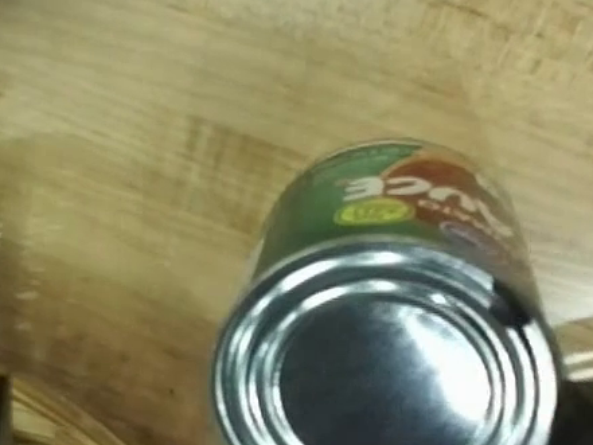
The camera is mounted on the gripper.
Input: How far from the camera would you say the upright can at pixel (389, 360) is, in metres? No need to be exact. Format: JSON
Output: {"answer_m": 0.18}
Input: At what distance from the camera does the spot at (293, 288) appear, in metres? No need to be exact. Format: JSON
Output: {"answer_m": 0.18}
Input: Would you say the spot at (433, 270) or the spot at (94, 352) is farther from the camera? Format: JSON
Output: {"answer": "spot at (94, 352)"}
